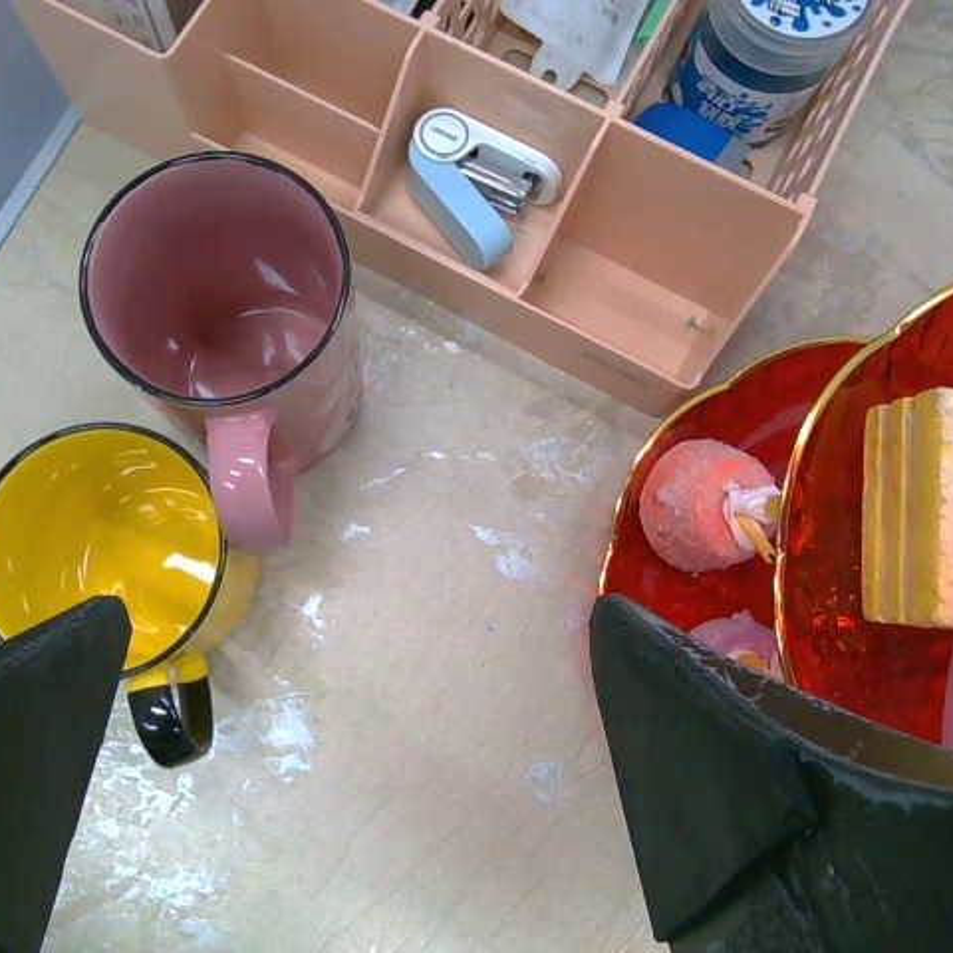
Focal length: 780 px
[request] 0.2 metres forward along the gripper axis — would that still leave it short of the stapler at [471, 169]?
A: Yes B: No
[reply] A
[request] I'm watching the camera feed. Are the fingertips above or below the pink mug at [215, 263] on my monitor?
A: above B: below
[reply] B
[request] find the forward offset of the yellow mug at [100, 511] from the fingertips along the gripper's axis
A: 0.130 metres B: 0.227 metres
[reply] A
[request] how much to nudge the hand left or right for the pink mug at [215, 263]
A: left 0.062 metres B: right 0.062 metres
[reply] A
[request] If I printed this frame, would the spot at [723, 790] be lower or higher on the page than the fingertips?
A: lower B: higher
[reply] A
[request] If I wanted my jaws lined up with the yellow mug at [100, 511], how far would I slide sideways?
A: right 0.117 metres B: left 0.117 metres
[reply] B
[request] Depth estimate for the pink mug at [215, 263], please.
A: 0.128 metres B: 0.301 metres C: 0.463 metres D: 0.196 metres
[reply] B
